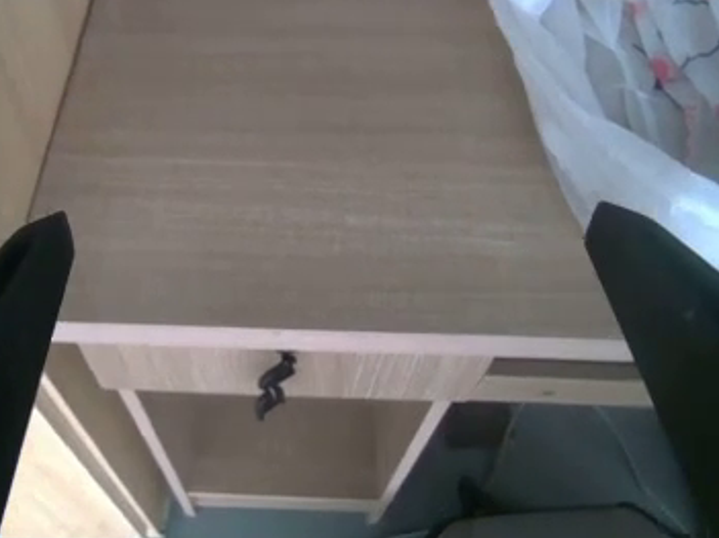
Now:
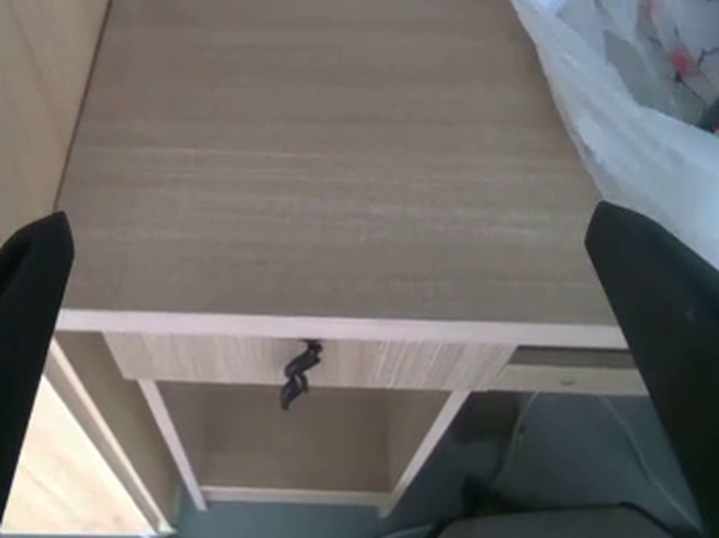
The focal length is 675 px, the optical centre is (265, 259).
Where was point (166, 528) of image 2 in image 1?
[154, 534]
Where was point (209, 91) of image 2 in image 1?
[187, 99]
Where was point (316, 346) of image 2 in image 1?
[290, 358]
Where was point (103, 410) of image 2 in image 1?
[83, 419]
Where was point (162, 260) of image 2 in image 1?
[135, 271]
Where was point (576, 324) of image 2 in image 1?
[551, 336]
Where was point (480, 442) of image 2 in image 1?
[470, 448]
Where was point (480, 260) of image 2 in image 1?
[455, 271]
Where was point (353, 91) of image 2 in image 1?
[332, 99]
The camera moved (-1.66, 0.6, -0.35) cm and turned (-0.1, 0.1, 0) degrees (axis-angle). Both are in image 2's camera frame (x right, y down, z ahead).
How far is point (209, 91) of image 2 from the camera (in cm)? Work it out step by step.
In image 1: (187, 99)
Lens distortion: small
With the camera's turn undone = (187, 99) rotated by (0.1, -0.1, 0) degrees = (186, 98)
Parallax in x = 186 - 209 = -23 px
Pixels from centre = 186 - 265 = -79 px
Depth = (focal length * move right - pixels from centre * move ahead) / parallax = (675 * (-1.66) - (-79) * (-0.35)) / (-23) = (-1120.5 - 27.65) / (-23) = -1148.15 / (-23) = 49.9 cm
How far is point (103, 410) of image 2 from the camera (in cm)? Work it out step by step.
In image 1: (83, 419)
Lens distortion: small
With the camera's turn undone = (83, 419) rotated by (0.1, -0.1, 0) degrees = (82, 418)
Parallax in x = 82 - 103 = -21 px
Pixels from centre = 82 - 265 = -183 px
Depth = (focal length * move right - pixels from centre * move ahead) / parallax = (675 * (-1.66) - (-183) * (-0.35)) / (-21) = (-1120.5 - 64.05) / (-21) = -1184.55 / (-21) = 56.4 cm
